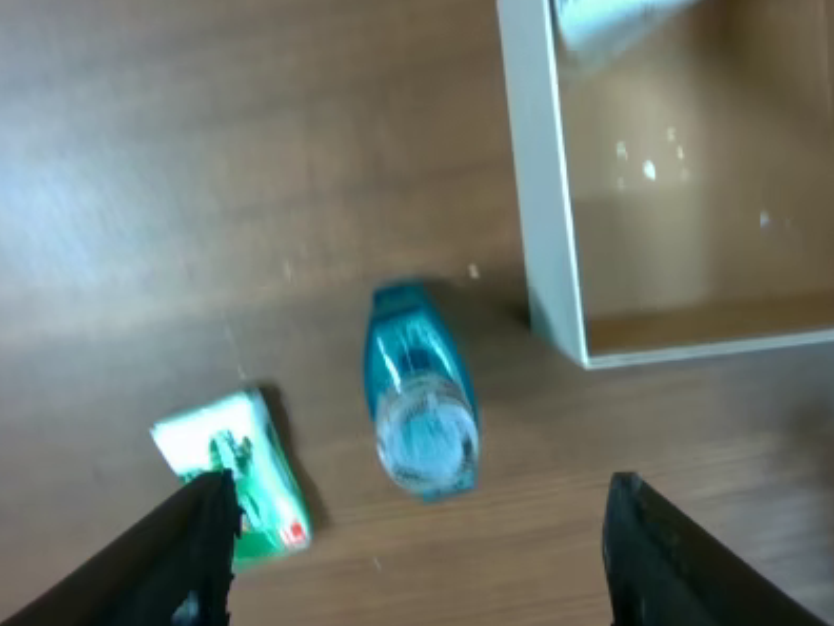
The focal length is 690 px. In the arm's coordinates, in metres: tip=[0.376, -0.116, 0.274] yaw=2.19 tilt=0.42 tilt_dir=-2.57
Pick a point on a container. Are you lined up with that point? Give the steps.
Container: at (757, 167)
Going straight down, the gripper lands at: (412, 338)
Offset right in the image: about 0.193 m
Offset up in the image: about 0.078 m
Image right, in the arm's axes = (cos(yaw), sin(yaw)) = (cos(2.19), sin(2.19)) = (-0.580, 0.814)
Image up, in the arm's axes = (-sin(yaw), cos(yaw)) = (-0.814, -0.580)
Move = offset right * image right + offset up * image up = 0.193 * (-0.580, 0.814) + 0.078 * (-0.814, -0.580) = (-0.175, 0.112) m
Target = tip + move = (0.376, -0.116) + (-0.175, 0.112) = (0.201, -0.004) m
Distance to move = sqrt((-0.175)^2 + 0.112^2) = 0.208 m
Lined up (within 0.02 m)? 0.208 >= 0.02, so no
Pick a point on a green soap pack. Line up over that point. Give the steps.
Green soap pack: at (220, 437)
Going straight down, the gripper lands at: (412, 338)
Offset right in the image: about -0.098 m
Offset up in the image: about -0.067 m
Image right, in the arm's axes = (cos(yaw), sin(yaw)) = (cos(2.19), sin(2.19)) = (-0.580, 0.814)
Image up, in the arm's axes = (-sin(yaw), cos(yaw)) = (-0.814, -0.580)
Move = offset right * image right + offset up * image up = -0.098 * (-0.580, 0.814) + (-0.067) * (-0.814, -0.580) = (0.111, -0.041) m
Target = tip + move = (0.376, -0.116) + (0.111, -0.041) = (0.487, -0.157) m
Distance to move = sqrt(0.111^2 + (-0.041)^2) = 0.118 m
Already lined up (within 0.02 m)? 0.118 >= 0.02, so no
